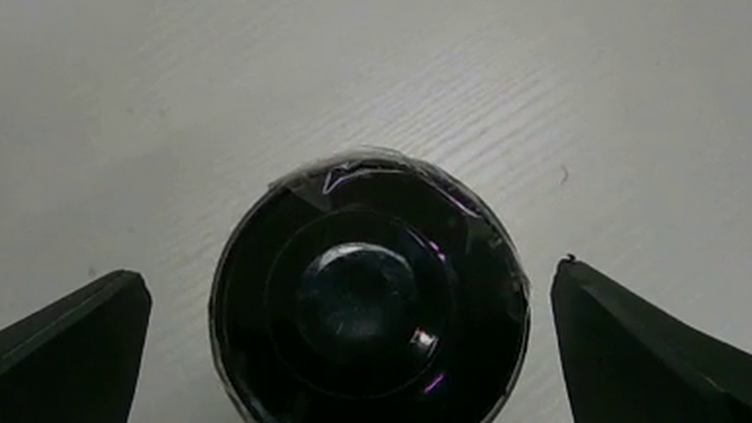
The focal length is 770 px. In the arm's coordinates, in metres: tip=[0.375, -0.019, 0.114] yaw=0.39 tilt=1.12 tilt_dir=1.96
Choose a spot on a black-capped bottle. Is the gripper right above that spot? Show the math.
Black-capped bottle: at (371, 326)
Where the gripper would land: (347, 284)
Error right in the picture: about 0.005 m
Error up in the picture: about -0.009 m
Picture right, in the arm's axes = (cos(yaw), sin(yaw)) = (cos(0.39), sin(0.39)) = (0.925, 0.380)
Picture up, in the arm's axes = (-sin(yaw), cos(yaw)) = (-0.380, 0.925)
Move = error right * picture right + error up * picture up = 0.005 * (0.925, 0.380) + (-0.009) * (-0.380, 0.925) = (0.008, -0.006) m
New position = tip + move = (0.375, -0.019) + (0.008, -0.006) = (0.383, -0.025) m
Distance to move = sqrt(0.008^2 + (-0.006)^2) = 0.010 m
Lined up (within 0.02 m)? 0.010 < 0.02, so yes
